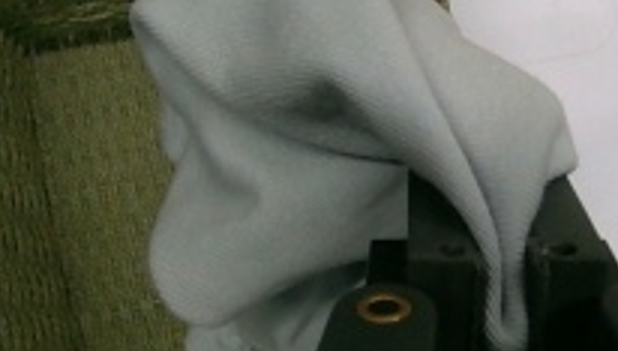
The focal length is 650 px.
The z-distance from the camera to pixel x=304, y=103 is 98 mm.
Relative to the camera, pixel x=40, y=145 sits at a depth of 449 mm.
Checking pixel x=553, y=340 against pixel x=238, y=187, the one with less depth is pixel x=553, y=340.
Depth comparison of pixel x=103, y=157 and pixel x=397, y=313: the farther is pixel x=103, y=157.
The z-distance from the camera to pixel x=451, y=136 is 89 mm.
